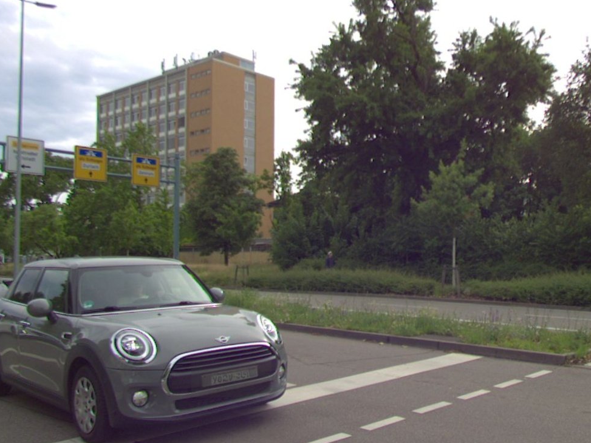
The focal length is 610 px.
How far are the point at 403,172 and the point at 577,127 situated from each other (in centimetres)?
1160

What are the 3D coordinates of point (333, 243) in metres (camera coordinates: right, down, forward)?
(2.81, 1.47, 43.16)

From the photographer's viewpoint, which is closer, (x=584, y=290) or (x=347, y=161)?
(x=584, y=290)

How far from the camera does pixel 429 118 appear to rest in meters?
30.9

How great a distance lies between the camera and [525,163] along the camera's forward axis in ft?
157

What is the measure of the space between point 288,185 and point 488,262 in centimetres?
3336

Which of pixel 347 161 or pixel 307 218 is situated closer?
pixel 347 161

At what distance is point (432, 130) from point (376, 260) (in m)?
7.80

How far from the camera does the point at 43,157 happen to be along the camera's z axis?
33.4m

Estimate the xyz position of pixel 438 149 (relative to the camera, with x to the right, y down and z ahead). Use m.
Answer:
(8.04, -3.94, 33.24)

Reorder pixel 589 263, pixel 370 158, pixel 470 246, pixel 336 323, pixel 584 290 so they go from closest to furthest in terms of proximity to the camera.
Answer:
1. pixel 336 323
2. pixel 584 290
3. pixel 589 263
4. pixel 470 246
5. pixel 370 158

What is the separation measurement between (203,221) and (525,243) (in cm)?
3615

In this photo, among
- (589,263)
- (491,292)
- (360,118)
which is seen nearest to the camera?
(491,292)

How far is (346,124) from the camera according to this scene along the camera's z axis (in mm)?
32900

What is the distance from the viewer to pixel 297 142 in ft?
128

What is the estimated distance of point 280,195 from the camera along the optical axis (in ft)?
192

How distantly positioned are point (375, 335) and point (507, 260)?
20.5 m

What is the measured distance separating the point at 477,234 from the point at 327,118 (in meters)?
9.91

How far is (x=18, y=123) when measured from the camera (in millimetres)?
27979

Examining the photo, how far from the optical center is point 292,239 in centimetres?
4390

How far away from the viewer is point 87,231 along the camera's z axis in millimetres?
69396

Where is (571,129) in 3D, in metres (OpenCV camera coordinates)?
(12.20, -3.99, 25.41)

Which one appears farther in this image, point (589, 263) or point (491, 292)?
point (589, 263)
